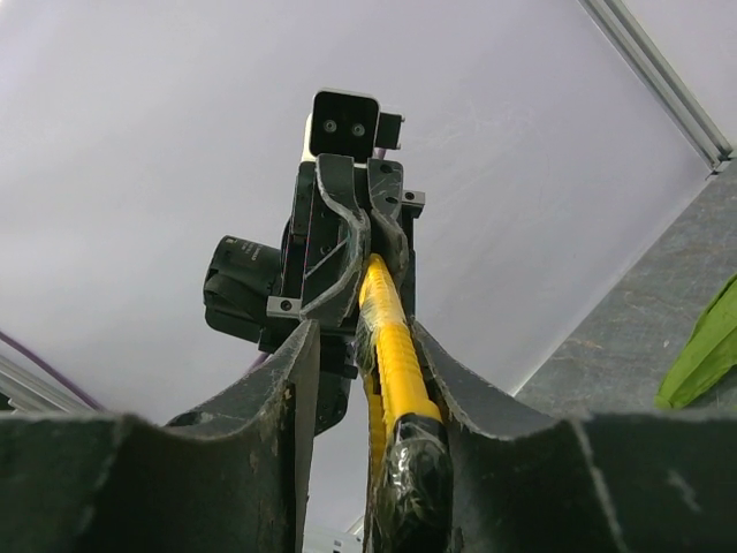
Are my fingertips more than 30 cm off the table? yep
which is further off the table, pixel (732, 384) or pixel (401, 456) pixel (401, 456)
